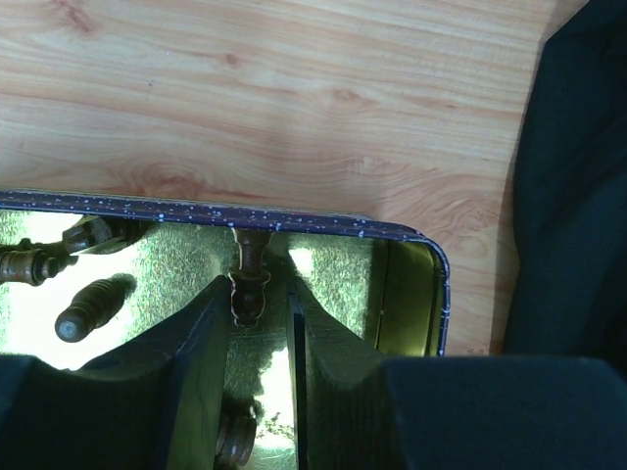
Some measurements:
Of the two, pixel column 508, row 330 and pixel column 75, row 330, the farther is pixel column 508, row 330.
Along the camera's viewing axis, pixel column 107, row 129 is 14.7 cm out.
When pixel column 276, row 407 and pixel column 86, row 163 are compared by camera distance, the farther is pixel column 276, row 407.
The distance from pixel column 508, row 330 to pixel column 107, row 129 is 17.6 cm.
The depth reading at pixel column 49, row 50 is 13.9 cm.
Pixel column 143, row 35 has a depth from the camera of 14.5 cm.
